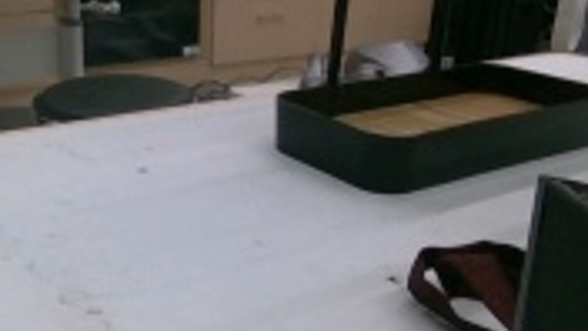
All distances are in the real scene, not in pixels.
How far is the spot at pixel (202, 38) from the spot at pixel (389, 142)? 2.74m
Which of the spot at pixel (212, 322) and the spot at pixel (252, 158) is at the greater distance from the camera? the spot at pixel (252, 158)
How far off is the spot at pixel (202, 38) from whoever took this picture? 3.02m
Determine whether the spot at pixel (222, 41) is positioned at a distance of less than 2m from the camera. no
